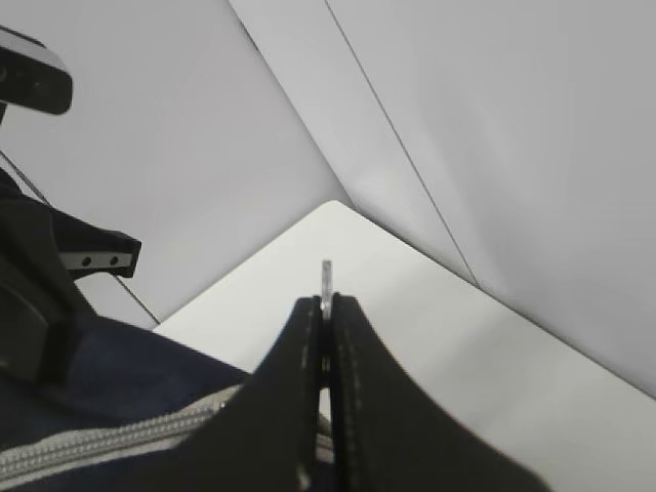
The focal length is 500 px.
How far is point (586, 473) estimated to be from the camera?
26.5 cm

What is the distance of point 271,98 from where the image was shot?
778mm

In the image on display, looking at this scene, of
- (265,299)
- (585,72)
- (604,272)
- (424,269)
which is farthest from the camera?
(265,299)

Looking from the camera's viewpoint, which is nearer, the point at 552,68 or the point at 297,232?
the point at 552,68

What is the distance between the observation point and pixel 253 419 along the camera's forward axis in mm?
71

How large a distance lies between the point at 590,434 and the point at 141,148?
65.9 centimetres

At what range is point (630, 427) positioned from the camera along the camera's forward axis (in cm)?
27.0

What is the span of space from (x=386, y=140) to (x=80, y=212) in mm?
515

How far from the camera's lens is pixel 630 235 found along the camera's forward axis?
0.689 ft

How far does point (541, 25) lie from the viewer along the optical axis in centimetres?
18.1

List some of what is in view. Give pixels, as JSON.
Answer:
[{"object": "ring", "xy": [326, 275]}]

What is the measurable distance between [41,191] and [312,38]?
48.5cm

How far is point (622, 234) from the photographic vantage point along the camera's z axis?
21.4cm

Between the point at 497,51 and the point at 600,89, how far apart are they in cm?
5.1

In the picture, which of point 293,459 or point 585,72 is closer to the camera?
point 293,459

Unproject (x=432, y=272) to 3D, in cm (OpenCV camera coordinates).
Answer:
(10.1, 4.6, 50.0)

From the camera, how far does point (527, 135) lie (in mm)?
233

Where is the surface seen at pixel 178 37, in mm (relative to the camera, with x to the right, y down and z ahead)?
(-213, -265, 711)
